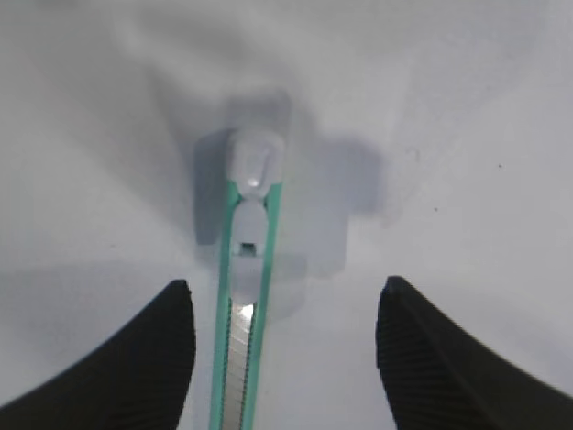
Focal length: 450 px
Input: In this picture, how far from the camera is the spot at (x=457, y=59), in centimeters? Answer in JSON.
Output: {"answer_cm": 11.8}
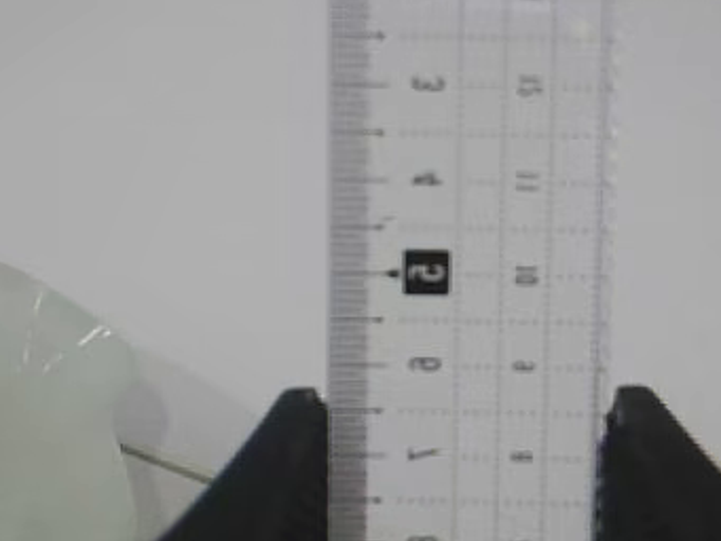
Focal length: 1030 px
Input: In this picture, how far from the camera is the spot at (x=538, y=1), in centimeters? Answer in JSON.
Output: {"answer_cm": 10.7}
